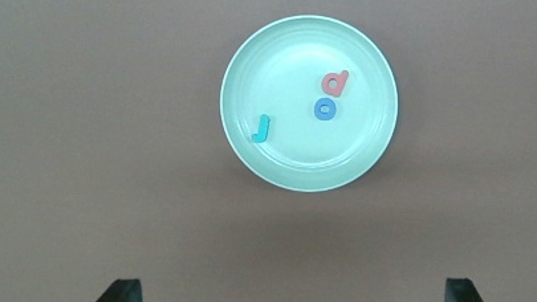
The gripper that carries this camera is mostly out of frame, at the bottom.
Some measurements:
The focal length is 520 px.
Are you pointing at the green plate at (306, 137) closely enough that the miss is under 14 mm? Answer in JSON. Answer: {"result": false}
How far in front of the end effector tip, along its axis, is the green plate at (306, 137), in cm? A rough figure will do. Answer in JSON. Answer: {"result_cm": 43}
